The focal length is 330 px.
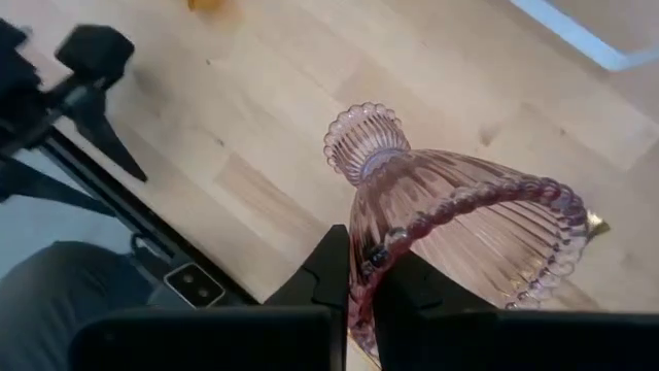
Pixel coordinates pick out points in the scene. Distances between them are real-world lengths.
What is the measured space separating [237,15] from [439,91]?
194mm

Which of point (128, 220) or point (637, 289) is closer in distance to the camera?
point (637, 289)

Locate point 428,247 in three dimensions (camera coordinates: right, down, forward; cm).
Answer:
(3.9, 2.5, 12.9)

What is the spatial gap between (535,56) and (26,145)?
1.308 ft

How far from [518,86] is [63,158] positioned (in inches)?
16.91

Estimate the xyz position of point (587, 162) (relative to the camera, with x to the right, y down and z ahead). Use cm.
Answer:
(21.2, -1.7, 26.9)

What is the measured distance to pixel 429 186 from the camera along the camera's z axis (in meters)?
0.08

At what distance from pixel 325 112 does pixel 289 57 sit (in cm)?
6.0

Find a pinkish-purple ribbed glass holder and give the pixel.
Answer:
[452, 215]

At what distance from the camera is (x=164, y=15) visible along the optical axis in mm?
314

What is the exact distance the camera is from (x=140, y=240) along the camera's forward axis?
318 millimetres

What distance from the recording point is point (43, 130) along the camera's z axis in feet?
0.81

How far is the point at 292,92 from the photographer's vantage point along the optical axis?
30.0cm

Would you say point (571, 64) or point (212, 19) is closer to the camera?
point (571, 64)

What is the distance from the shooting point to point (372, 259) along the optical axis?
0.08 m

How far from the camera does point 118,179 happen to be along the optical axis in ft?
1.07

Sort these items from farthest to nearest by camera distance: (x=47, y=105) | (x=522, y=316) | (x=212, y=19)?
(x=212, y=19) > (x=47, y=105) > (x=522, y=316)

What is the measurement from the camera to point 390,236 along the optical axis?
0.08 meters
